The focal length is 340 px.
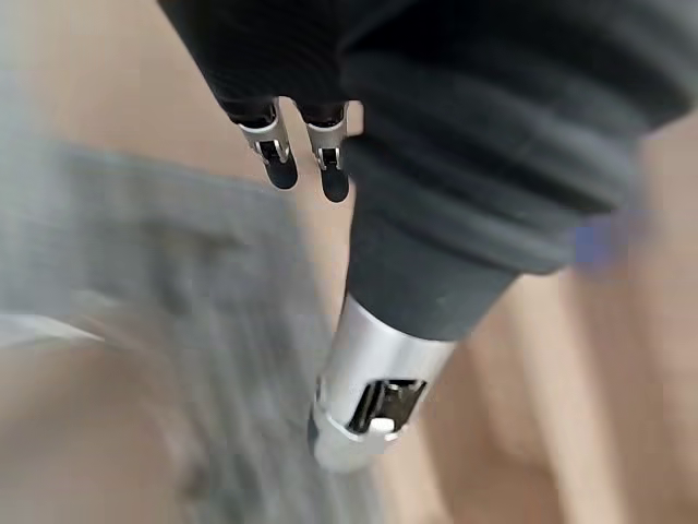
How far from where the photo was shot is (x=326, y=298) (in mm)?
739

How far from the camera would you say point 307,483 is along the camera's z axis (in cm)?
65.0

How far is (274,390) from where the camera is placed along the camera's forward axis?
650 millimetres

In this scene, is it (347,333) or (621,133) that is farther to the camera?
(347,333)

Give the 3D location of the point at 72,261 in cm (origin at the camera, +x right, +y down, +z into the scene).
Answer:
(-44.6, -3.0, 53.9)

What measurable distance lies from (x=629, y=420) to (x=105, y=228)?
0.83m

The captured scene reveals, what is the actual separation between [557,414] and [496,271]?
39.8 cm

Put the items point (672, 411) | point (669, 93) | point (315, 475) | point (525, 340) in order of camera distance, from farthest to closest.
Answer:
point (315, 475) → point (672, 411) → point (525, 340) → point (669, 93)

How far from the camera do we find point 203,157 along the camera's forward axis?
593 millimetres

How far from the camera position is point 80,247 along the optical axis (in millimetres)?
547

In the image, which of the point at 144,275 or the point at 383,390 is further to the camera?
the point at 144,275

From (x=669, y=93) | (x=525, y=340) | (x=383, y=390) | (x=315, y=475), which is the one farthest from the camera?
(x=315, y=475)

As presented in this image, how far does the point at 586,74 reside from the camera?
4.7cm

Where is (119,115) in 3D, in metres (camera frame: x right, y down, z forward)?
(-0.333, -0.234, 0.483)

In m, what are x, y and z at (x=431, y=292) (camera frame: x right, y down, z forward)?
(0.016, 0.002, 0.070)

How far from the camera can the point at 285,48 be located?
7.1 centimetres

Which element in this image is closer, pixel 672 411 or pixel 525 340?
pixel 525 340

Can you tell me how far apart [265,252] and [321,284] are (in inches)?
5.30

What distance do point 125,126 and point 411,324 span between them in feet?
1.98

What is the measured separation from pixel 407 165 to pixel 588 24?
0.097 feet

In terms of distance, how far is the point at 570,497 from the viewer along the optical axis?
1.237ft

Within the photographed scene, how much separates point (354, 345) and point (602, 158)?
0.06 m

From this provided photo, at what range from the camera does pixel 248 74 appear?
0.08 m
